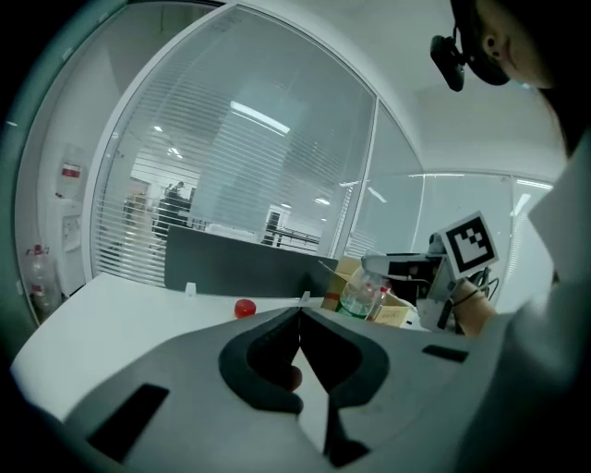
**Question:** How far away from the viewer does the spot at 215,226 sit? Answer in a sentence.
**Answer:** The spot at 215,226 sits about 512 mm away.

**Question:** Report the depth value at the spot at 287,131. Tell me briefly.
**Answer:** Depth: 558 mm.

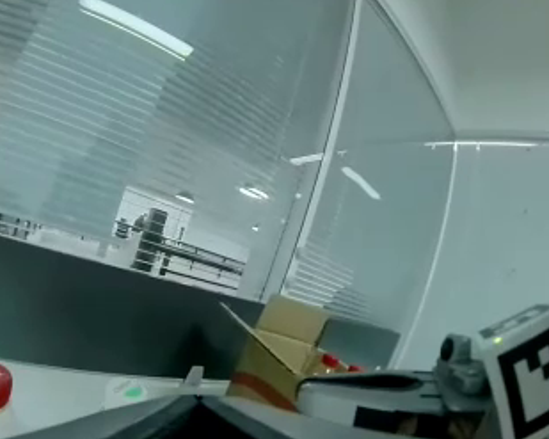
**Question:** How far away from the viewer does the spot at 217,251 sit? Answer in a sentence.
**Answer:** The spot at 217,251 sits about 682 mm away.

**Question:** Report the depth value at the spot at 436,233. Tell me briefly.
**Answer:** Depth: 1679 mm.

